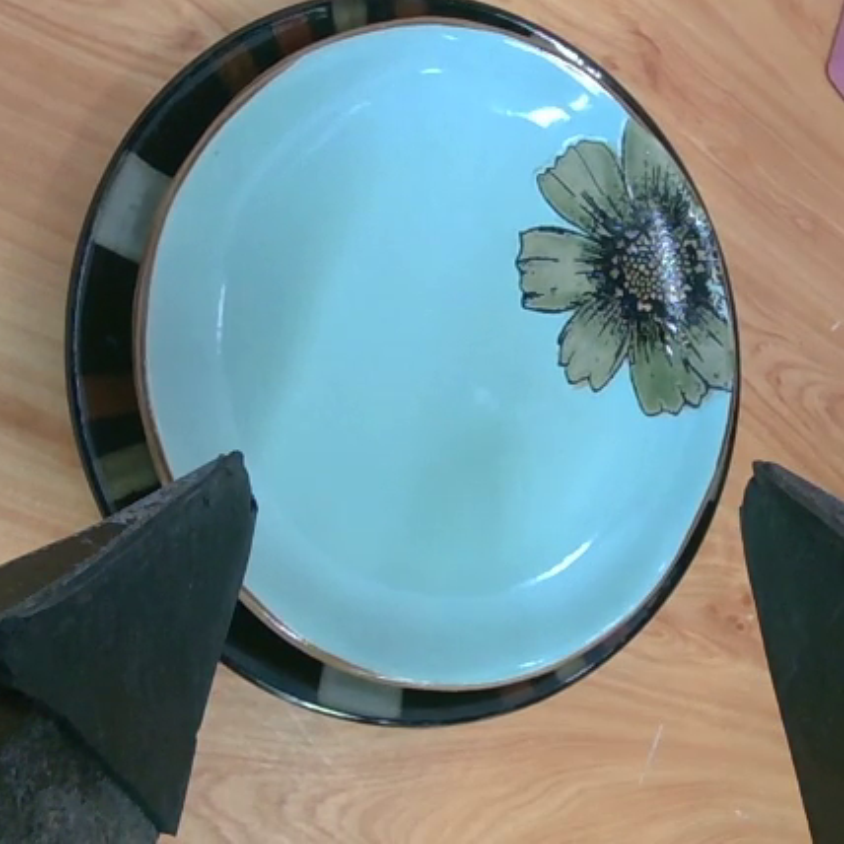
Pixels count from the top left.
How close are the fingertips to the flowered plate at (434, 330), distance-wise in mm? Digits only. 126
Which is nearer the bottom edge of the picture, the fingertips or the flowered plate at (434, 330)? the fingertips
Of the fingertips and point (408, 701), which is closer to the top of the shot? the fingertips
